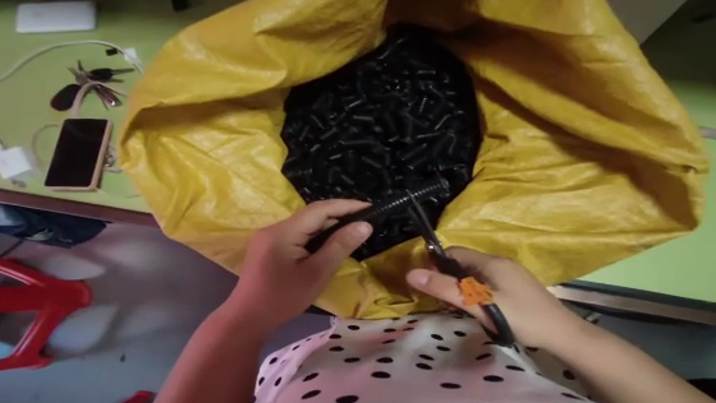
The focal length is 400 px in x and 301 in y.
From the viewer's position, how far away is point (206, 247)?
0.392 metres

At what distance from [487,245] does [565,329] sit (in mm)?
159

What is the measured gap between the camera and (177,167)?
1.273 ft

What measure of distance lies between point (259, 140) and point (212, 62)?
0.321ft

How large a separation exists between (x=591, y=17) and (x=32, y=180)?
2.641 ft

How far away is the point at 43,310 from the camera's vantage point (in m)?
1.406

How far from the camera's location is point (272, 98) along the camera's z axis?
47.0 centimetres

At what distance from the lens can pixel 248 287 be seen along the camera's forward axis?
0.270 meters

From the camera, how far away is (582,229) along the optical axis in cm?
41.8

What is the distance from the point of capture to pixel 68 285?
1450 millimetres

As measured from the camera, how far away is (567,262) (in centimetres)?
40.8

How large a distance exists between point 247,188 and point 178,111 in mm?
113

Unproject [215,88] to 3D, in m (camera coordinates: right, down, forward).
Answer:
(-0.118, -0.120, 0.361)

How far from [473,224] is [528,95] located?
7.13 inches

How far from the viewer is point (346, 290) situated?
41.9 centimetres

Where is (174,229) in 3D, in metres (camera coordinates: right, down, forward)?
(-0.171, 0.036, 0.379)

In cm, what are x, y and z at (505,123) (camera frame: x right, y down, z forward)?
(15.8, -10.7, 45.1)
